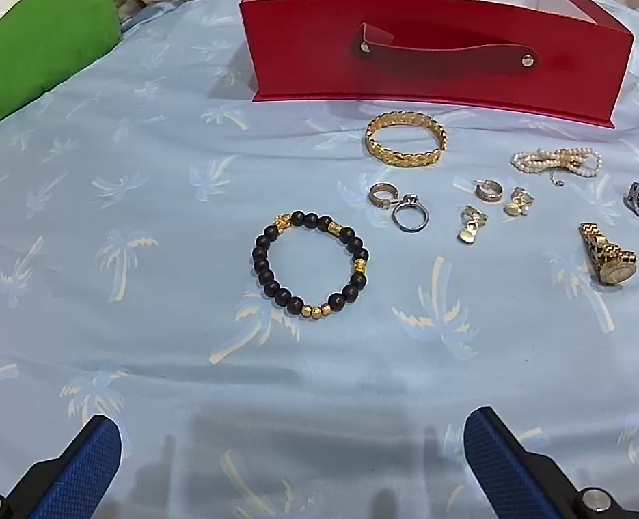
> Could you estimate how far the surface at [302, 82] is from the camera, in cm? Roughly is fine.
Estimated at 33 centimetres.
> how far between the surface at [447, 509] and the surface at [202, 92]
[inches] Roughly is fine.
15 inches
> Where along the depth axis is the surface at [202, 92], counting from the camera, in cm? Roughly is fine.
Roughly 37 centimetres.
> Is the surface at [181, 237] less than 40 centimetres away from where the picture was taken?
Yes
